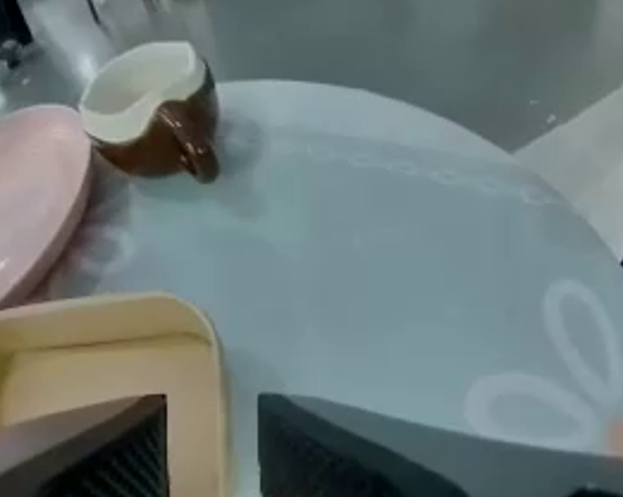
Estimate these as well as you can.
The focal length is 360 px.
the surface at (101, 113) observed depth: 206 mm
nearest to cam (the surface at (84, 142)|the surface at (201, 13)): The surface at (84, 142)
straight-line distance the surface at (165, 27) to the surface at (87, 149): 1679 mm
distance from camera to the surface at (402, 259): 209 mm
